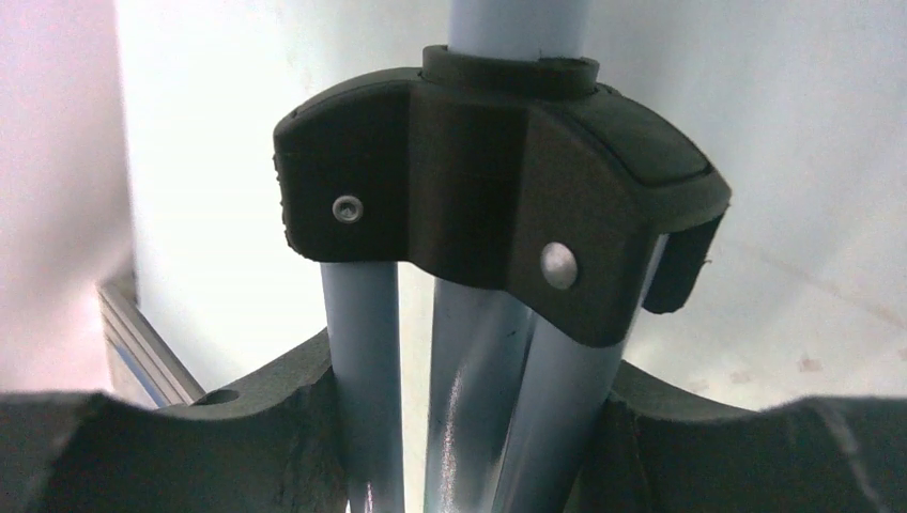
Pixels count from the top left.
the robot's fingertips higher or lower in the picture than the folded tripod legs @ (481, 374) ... higher
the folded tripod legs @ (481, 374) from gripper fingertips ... 71 mm
